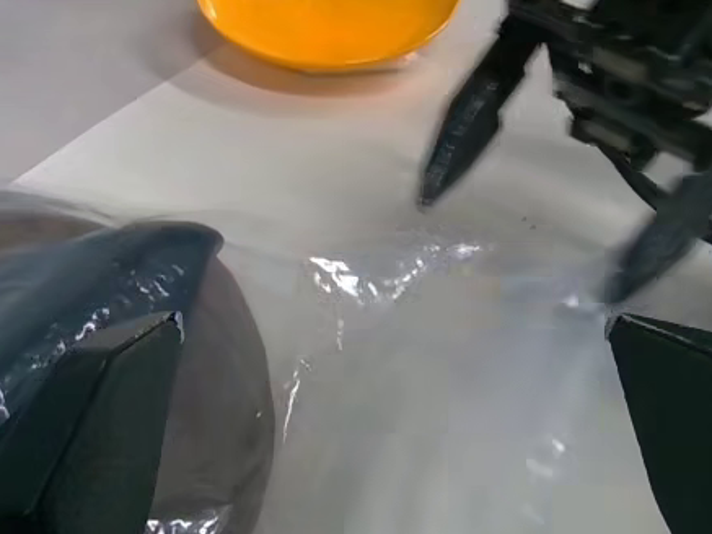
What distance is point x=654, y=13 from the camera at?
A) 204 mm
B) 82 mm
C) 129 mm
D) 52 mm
A
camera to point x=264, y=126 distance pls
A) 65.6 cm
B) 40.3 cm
B
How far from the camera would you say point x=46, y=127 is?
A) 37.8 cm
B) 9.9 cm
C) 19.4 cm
A
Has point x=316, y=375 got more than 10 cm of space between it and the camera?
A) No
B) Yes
B
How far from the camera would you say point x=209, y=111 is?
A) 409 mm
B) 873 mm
A
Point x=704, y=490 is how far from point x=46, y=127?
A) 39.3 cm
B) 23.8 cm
A
